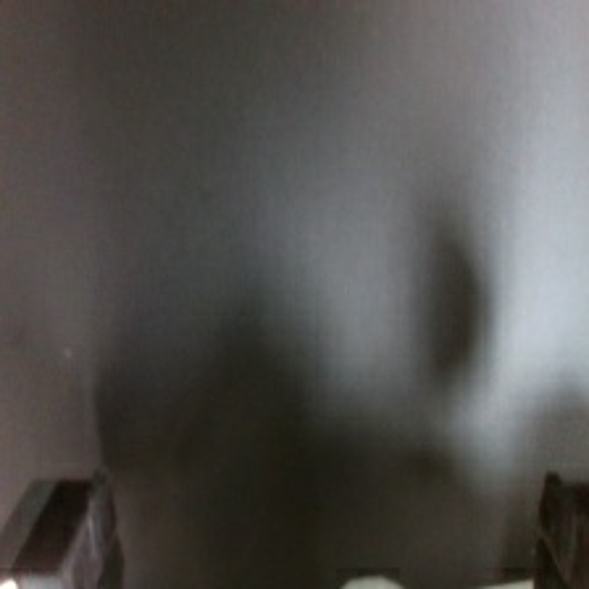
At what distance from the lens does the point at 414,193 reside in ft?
0.281

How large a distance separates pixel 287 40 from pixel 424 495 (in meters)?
0.070

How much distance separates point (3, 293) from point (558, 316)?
11.9cm

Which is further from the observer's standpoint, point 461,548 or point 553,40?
point 461,548

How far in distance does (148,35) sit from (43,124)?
0.021m

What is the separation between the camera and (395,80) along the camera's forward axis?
0.261 feet

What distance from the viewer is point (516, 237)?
0.091 m

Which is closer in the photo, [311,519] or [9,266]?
[9,266]

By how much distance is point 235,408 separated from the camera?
0.093m

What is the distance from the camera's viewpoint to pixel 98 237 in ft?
0.267

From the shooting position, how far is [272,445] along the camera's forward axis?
96mm

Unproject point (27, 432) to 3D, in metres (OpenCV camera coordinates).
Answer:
(-0.057, 0.017, 0.088)

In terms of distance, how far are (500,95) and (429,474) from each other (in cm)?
5.2

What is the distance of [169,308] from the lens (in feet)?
0.283

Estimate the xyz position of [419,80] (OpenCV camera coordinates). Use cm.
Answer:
(2.3, -2.3, 8.0)

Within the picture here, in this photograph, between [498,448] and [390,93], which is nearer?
[390,93]

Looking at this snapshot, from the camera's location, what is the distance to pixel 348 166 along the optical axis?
83 mm

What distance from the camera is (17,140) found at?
0.075 meters

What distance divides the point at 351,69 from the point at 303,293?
27 mm

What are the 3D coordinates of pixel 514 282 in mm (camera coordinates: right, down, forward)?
(49, -1, 94)

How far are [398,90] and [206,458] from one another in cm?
6.1
